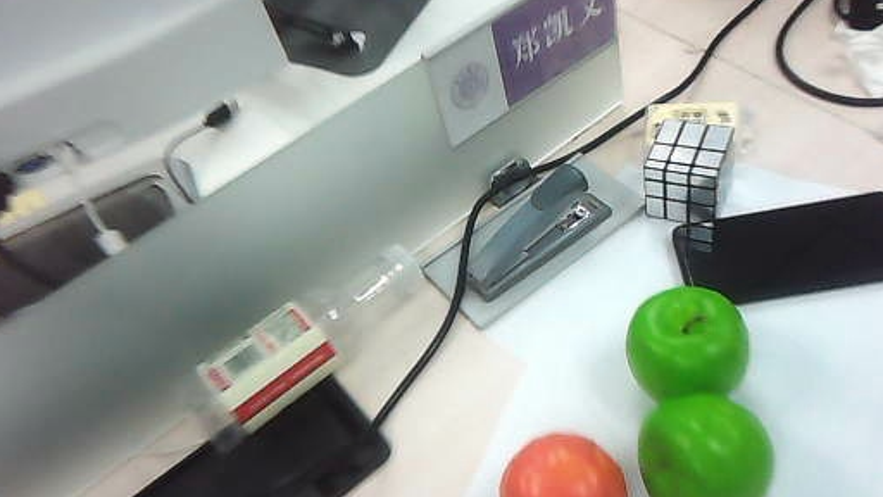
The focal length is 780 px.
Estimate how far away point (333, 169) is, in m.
0.57
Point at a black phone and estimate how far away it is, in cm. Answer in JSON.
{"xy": [852, 240], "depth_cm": 59.1}
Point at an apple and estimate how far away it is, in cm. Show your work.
Pixel: (687, 344)
Opposite edges: (626, 349), (747, 333)
Apparent span = √((747 - 626)² + (349 - 333)²) = 122 px
Physical span ≈ 7.8 cm
Distance = focal length · physical span / apparent span = 780 · 7.8 / 122 = 49.9 cm
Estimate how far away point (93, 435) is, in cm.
57.6
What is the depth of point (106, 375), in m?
0.55
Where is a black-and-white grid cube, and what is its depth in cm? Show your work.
Pixel: (687, 157)
Opposite edges: (674, 219), (695, 121)
Apparent span = √((695 - 674)² + (219 - 121)²) = 100 px
Physical span ≈ 7.9 cm
Distance = focal length · physical span / apparent span = 780 · 7.9 / 100 = 61.6 cm
